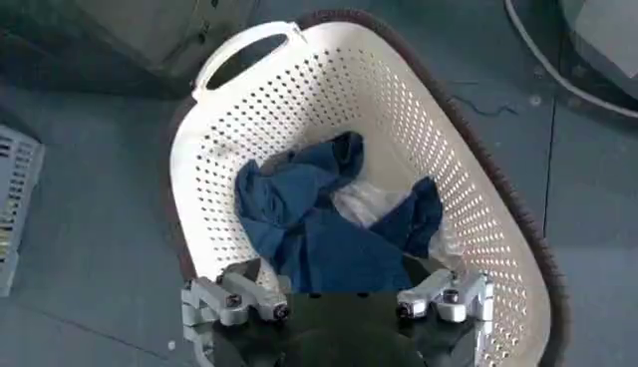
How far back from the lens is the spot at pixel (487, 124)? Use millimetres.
443 mm.
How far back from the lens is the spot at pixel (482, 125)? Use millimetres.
444 mm.
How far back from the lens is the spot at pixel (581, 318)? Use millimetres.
383 mm.
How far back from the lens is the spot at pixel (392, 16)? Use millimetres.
501 mm.
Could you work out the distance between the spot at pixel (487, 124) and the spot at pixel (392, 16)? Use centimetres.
21.8 cm.
